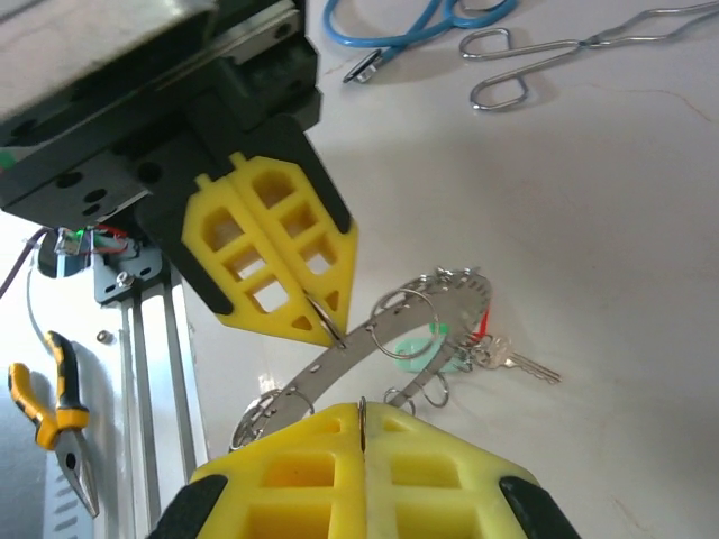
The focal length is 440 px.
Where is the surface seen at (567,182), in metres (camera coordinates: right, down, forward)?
(0.151, -0.062, 0.314)

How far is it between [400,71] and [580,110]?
16.6 centimetres

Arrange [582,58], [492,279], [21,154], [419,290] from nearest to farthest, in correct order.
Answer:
[21,154] < [419,290] < [492,279] < [582,58]

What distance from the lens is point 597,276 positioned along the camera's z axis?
10.93 inches

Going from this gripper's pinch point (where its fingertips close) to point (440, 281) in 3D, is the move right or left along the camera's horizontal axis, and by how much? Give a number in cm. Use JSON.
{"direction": "right", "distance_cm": 2.8}

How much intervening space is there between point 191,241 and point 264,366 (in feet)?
0.679

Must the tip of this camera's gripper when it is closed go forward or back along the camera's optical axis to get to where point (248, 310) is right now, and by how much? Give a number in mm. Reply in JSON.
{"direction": "forward", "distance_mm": 35}

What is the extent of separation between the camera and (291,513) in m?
0.059

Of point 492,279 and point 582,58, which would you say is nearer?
point 492,279

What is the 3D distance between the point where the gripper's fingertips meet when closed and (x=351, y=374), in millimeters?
201

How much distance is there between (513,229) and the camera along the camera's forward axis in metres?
0.309

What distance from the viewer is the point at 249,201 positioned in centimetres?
12.4

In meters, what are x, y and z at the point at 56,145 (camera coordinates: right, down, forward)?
(-0.075, -0.031, 0.109)

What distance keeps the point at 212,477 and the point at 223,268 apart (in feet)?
0.233

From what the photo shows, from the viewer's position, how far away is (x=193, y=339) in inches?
13.36

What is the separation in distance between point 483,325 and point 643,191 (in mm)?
144

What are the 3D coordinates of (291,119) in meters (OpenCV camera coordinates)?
(-0.019, -0.042, 0.124)

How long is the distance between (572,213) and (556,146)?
0.062m

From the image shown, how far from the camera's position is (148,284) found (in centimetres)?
37.6

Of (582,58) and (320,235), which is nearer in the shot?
(320,235)

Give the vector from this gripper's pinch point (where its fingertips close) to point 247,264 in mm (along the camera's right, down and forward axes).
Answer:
(-34, -35, 39)

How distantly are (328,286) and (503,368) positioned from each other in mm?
173

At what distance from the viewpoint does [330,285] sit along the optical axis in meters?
0.136

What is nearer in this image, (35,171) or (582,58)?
(35,171)

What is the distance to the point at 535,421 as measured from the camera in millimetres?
249

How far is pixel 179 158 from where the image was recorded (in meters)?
0.119

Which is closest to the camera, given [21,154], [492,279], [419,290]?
[21,154]
